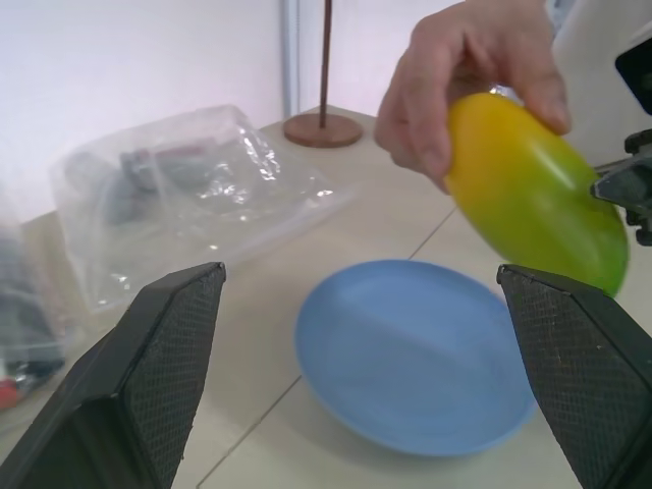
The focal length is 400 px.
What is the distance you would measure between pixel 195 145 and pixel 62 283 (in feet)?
0.712

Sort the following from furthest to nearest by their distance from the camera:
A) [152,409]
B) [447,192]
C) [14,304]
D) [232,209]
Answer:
[232,209], [14,304], [447,192], [152,409]

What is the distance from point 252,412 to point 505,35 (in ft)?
0.919

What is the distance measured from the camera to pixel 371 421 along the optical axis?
268 millimetres

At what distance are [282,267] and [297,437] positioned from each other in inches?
7.21

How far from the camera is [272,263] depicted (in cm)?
42.0

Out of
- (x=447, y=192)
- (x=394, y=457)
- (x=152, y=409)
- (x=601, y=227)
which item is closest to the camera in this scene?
(x=152, y=409)

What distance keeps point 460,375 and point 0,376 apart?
32.3 cm

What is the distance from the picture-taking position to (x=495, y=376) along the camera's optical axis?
30.4 cm

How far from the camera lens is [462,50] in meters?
0.211

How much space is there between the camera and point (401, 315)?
14.01 inches

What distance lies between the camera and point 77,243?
41.2cm

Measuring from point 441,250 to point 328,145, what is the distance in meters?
0.307

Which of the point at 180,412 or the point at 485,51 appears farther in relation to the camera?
the point at 485,51

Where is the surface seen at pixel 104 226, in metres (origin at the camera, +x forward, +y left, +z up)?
(0.432, 0.240, 0.022)

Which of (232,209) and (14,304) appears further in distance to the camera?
(232,209)

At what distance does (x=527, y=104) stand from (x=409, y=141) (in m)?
0.060

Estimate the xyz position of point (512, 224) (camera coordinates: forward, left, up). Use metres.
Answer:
(0.169, -0.079, 0.009)

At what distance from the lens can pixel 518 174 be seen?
0.541ft

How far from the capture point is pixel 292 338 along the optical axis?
337 millimetres

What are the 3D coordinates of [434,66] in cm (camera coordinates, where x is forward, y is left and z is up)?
(19.6, -5.3, 8.8)

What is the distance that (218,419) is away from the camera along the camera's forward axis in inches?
10.98
